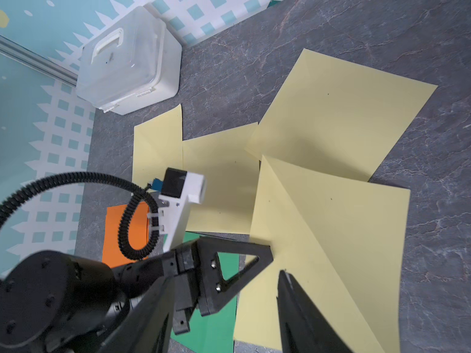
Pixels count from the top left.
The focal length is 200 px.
Looking through the camera, the green paper seen at column 209, row 338 is about 0.368 metres away.
The yellow sheet seen at column 343, row 108 appears at a camera distance of 0.311 metres.
The white plastic box seen at column 130, row 60 lies at a distance from the orange paper seen at column 114, row 258 of about 0.464 metres.
The actual length of the white plastic box is close to 0.278 metres.
